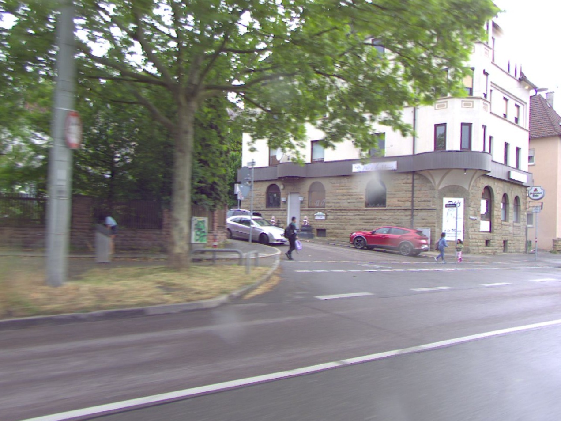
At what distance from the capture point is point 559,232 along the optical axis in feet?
140

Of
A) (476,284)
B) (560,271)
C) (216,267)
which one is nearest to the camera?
(216,267)

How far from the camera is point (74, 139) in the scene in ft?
22.5

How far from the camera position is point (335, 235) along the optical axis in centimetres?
3154

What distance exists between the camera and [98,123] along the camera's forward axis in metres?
14.5

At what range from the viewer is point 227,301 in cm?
760

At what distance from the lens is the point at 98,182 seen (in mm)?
16420

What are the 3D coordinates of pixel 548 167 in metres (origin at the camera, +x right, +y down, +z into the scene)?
(23.89, -3.70, 41.66)

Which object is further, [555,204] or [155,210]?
[555,204]

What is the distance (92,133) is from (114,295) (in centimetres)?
921

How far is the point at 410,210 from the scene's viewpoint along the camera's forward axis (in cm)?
2898

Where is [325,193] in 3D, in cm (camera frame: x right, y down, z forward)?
(319, -119, 3218)

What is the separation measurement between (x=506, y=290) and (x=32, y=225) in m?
14.1

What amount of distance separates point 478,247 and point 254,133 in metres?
20.7

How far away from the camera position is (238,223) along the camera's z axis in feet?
79.2

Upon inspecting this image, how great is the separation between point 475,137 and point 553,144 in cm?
1910

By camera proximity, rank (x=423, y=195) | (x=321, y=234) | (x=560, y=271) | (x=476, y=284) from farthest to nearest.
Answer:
(x=321, y=234)
(x=423, y=195)
(x=560, y=271)
(x=476, y=284)

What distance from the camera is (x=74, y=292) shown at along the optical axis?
633 cm

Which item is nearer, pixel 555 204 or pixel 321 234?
pixel 321 234

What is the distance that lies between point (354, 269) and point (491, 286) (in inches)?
145

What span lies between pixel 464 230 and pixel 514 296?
63.6ft

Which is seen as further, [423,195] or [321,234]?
[321,234]

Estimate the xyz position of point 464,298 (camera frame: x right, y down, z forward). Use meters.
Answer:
(3.79, 1.76, 9.36)
